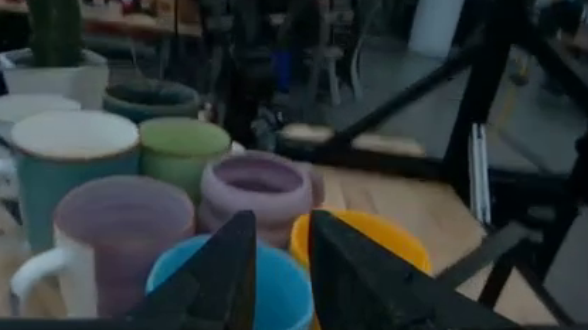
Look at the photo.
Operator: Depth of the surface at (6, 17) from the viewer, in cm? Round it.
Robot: 259 centimetres.
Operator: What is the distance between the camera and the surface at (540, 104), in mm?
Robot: 3861 millimetres.
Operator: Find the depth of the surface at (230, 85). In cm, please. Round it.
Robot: 71 centimetres.
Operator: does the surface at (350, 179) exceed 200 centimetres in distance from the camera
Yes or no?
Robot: No.
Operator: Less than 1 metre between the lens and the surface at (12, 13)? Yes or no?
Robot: No.
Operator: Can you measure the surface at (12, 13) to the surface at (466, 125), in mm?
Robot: 2815 millimetres.
